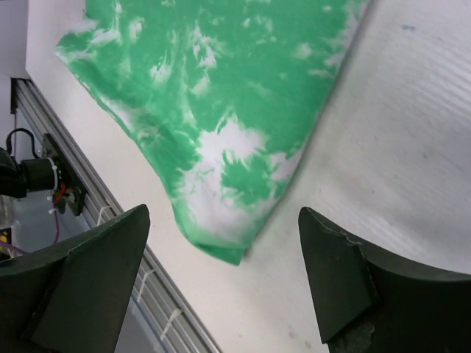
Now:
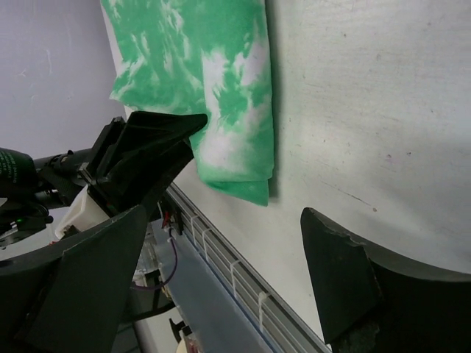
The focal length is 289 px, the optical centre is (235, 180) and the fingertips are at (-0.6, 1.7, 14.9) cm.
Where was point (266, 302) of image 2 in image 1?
[178, 318]
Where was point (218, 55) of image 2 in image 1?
[257, 138]
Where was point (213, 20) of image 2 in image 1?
[270, 111]
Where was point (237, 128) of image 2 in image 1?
[250, 209]
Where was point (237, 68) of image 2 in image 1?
[273, 162]
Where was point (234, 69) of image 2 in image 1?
[269, 160]
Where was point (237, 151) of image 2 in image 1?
[242, 228]
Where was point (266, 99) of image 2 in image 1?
[284, 192]
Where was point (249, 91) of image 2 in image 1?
[276, 185]
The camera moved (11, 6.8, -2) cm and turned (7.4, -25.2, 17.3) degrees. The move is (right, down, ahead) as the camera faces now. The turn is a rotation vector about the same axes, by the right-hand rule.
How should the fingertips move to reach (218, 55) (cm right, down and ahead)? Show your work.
Same point in image 1: (257, 138)
Lens distortion: small
With the camera's turn undone = (257, 138) rotated by (-7.4, 25.2, -17.3) degrees = (385, 147)
Disparity in x = 385 − 218 = 167 px
Pixels from centre = 385 − 235 = 150 px
Depth = (focal length × move right − pixels from centre × move ahead) ÷ disparity = (289 × 11 − 150 × (-2)) ÷ 167 = (3179 − (-300)) ÷ 167 = 3479 ÷ 167 = 20.8 cm
Right of the camera = (x − centre x) × depth ÷ focal length = (218 − 235) × 20.8 ÷ 289 = -1.2 cm
Down from the camera = (y − centre y) × depth ÷ focal length = (55 − 180) × 20.8 ÷ 289 = -9.0 cm
From the fingertips = (right, down, depth) − fingertips = (-1.2, -9.0, 20.8) − (-0.6, 1.7, 14.9) = (-0.6, -10.7, 5.9) cm
Between the fingers? no
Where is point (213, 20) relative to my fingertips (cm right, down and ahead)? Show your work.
Same point in image 1: (270, 111)
Lens distortion: small
With the camera's turn undone = (270, 111) rotated by (-7.4, 25.2, -17.3) degrees = (390, 113)
Disparity in x = 390 − 213 = 177 px
Pixels from centre = 390 − 235 = 155 px
Depth = (focal length × move right − pixels from centre × move ahead) ÷ disparity = (289 × 11 − 155 × (-2)) ÷ 177 = (3179 − (-310)) ÷ 177 = 3489 ÷ 177 = 19.7 cm
Right of the camera = (x − centre x) × depth ÷ focal length = (213 − 235) × 19.7 ÷ 289 = -1.5 cm
Down from the camera = (y − centre y) × depth ÷ focal length = (20 − 180) × 19.7 ÷ 289 = -10.9 cm
From the fingertips = (right, down, depth) − fingertips = (-1.5, -10.9, 19.7) − (-0.6, 1.7, 14.9) = (-0.9, -12.6, 4.8) cm
Between the fingers? no
